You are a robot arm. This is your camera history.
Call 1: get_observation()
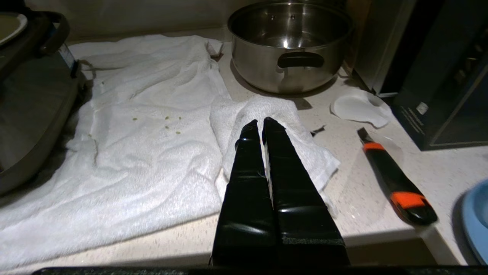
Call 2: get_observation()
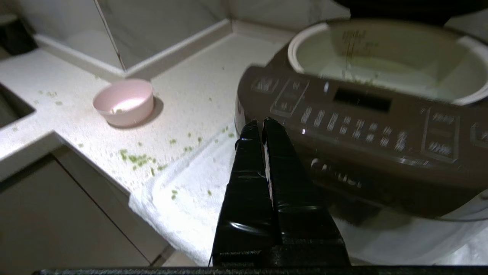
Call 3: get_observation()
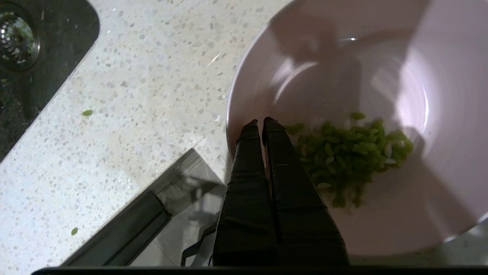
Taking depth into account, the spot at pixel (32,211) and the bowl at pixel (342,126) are 25.7 cm apart.
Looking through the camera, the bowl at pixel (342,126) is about 14.6 cm away.
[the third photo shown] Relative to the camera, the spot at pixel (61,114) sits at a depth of 18.6 cm.
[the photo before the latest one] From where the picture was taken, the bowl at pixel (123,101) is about 55.1 cm away.
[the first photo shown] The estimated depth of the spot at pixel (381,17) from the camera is 42.3 cm.
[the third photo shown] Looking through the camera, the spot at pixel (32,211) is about 21.2 cm away.
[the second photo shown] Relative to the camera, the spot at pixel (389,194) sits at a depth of 17.3 cm.
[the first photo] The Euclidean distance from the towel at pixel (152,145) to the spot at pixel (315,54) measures 30.9 cm.
